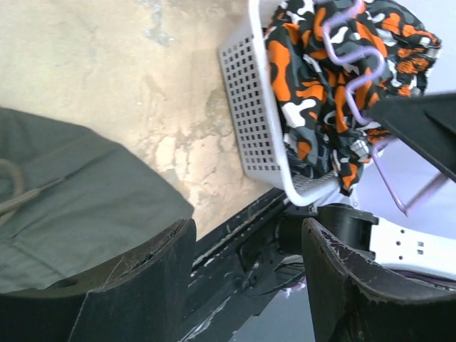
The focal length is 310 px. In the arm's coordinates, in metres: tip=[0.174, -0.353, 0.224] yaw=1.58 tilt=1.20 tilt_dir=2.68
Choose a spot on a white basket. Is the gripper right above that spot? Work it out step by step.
White basket: at (243, 58)
Where the gripper would land: (106, 222)
Gap right in the image ≈ 0.139 m
Gap up in the image ≈ 0.196 m
Image right, in the arm's axes = (cos(yaw), sin(yaw)) = (cos(1.58), sin(1.58)) = (-0.009, 1.000)
Image up, in the arm's axes = (-sin(yaw), cos(yaw)) = (-1.000, -0.009)
Move = gap right × image right + gap up × image up = 0.139 × (-0.009, 1.000) + 0.196 × (-1.000, -0.009) = (-0.197, 0.137) m
Target = tip + move = (0.174, -0.353) + (-0.197, 0.137) = (-0.023, -0.216) m
Distance to move = √((-0.197)² + 0.137²) = 0.240 m
Lined up (within 0.02 m)? 0.240 ≥ 0.02, so no
